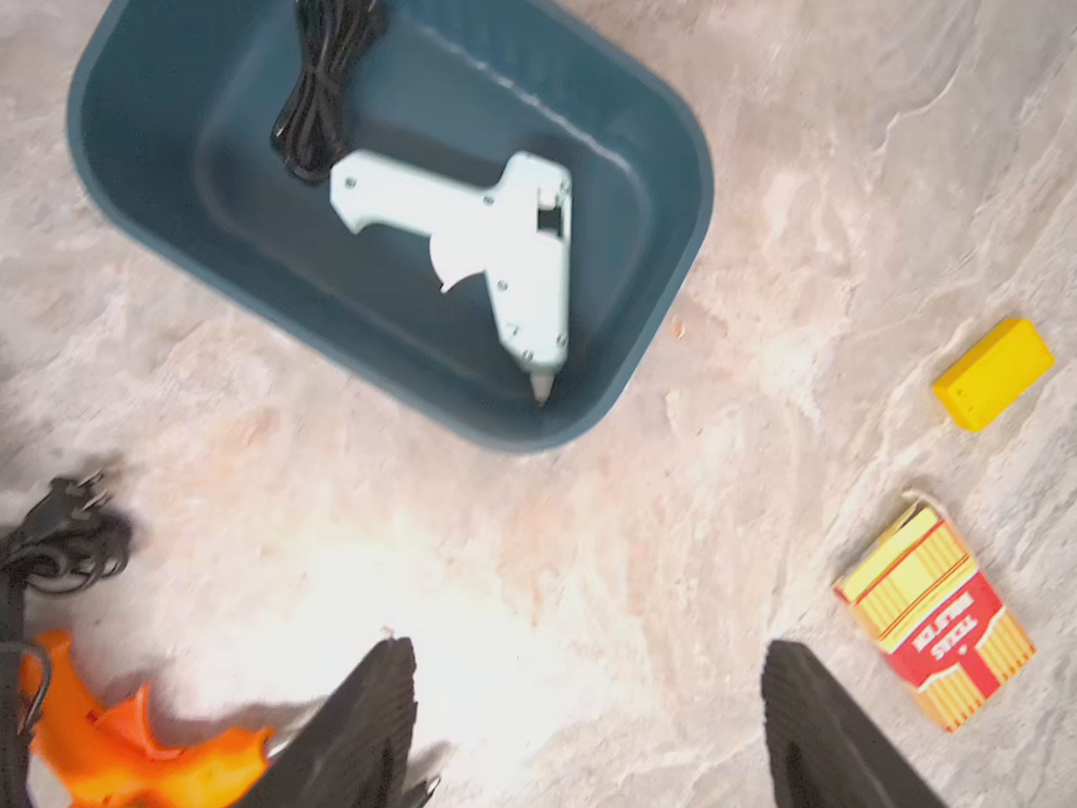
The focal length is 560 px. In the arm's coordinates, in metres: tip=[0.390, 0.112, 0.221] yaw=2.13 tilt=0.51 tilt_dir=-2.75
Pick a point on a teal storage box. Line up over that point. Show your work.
Teal storage box: pixel (485, 76)
Going straight down, the gripper lands at: (556, 455)
Gap right in the picture ≈ -0.039 m
Gap up in the picture ≈ 0.190 m
Picture right, in the arm's axes = (cos(yaw), sin(yaw)) = (cos(2.13), sin(2.13)) = (-0.531, 0.848)
Picture up, in the arm's axes = (-sin(yaw), cos(yaw)) = (-0.848, -0.531)
Move = gap right × picture right + gap up × picture up = -0.039 × (-0.531, 0.848) + 0.190 × (-0.848, -0.531) = (-0.140, -0.134) m
Goal = tip + move = (0.390, 0.112) + (-0.140, -0.134) = (0.250, -0.022) m
Distance to move = √((-0.140)² + (-0.134)²) = 0.194 m
Lined up before moving (within 0.02 m)? 0.194 ≥ 0.02, so no
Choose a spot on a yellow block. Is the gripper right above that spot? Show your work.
Yellow block: pixel (1005, 363)
Going straight down, the gripper lands at: (556, 455)
Gap right in the picture ≈ 0.250 m
Gap up in the picture ≈ 0.047 m
Picture right, in the arm's axes = (cos(yaw), sin(yaw)) = (cos(2.13), sin(2.13)) = (-0.531, 0.848)
Picture up, in the arm's axes = (-sin(yaw), cos(yaw)) = (-0.848, -0.531)
Move = gap right × picture right + gap up × picture up = 0.250 × (-0.531, 0.848) + 0.047 × (-0.848, -0.531) = (-0.173, 0.187) m
Goal = tip + move = (0.390, 0.112) + (-0.173, 0.187) = (0.217, 0.299) m
Distance to move = √((-0.173)² + 0.187²) = 0.255 m
Lined up (within 0.02 m)? 0.255 ≥ 0.02, so no
